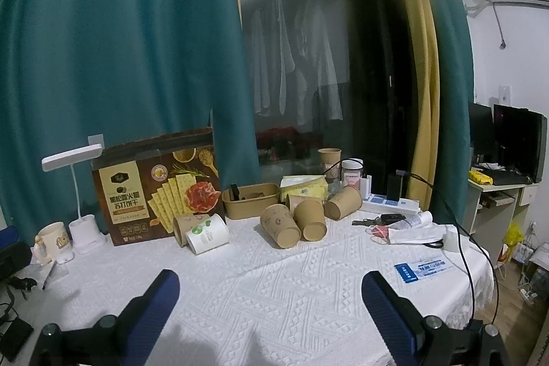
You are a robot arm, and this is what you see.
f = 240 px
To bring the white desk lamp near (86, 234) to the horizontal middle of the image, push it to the right.
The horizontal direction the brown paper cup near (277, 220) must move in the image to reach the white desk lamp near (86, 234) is left.
